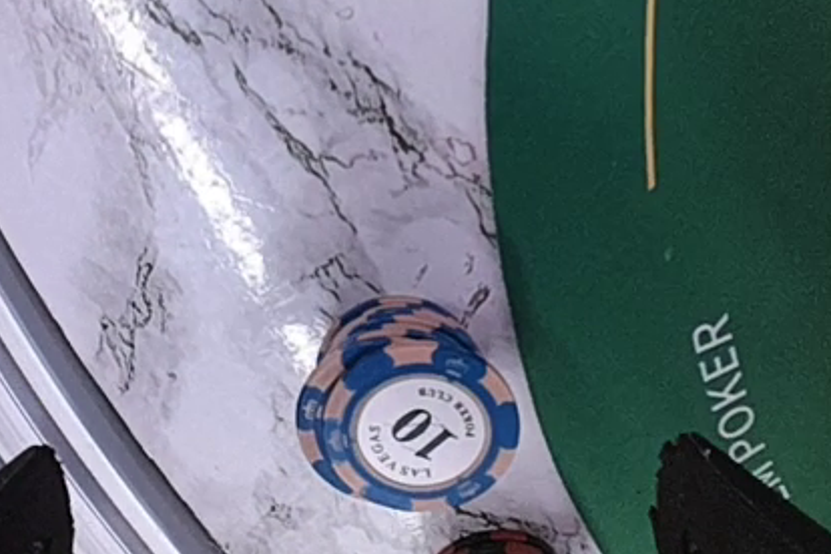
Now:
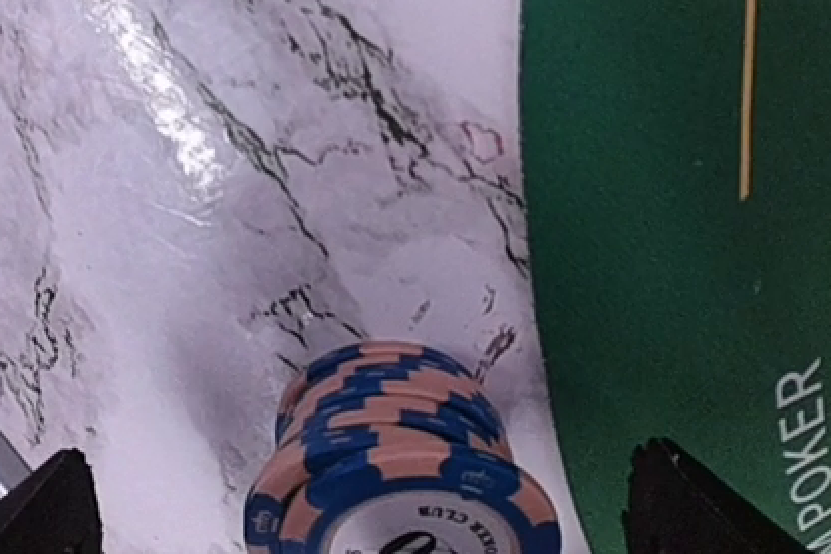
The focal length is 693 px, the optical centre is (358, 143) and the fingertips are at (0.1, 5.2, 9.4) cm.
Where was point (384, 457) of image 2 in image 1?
[395, 350]
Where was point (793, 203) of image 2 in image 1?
[692, 192]
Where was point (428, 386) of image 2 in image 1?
[426, 318]
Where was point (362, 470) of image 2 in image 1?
[380, 360]
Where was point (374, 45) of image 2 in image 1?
[387, 85]
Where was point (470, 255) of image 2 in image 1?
[455, 231]
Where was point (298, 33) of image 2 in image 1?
[336, 77]
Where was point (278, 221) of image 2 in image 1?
[321, 208]
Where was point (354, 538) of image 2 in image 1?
[374, 416]
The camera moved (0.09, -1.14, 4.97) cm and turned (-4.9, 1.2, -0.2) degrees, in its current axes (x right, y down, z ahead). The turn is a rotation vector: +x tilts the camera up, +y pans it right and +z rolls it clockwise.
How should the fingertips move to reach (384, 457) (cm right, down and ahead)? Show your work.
Match in image 1: (395, 350)
Lens distortion: too large to triangulate
Depth by eye ≈ 8.2 cm
Right of the camera ≈ 0.3 cm
Down from the camera ≈ 4.0 cm
Offset = (right, down, depth) − fingertips = (0.3, 4.0, 8.2) − (0.1, 5.2, 9.4) = (0.2, -1.2, -1.2) cm
Is that point where the fingertips would close? maybe
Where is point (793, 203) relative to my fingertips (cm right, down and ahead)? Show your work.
Match in image 1: (692, 192)
Lens distortion: too large to triangulate
Depth by eye ≈ 10.1 cm
Right of the camera ≈ 7.4 cm
Down from the camera ≈ 1.0 cm
Offset = (right, down, depth) − fingertips = (7.4, 1.0, 10.1) − (0.1, 5.2, 9.4) = (7.3, -4.2, 0.7) cm
Is that point where the fingertips would close? no
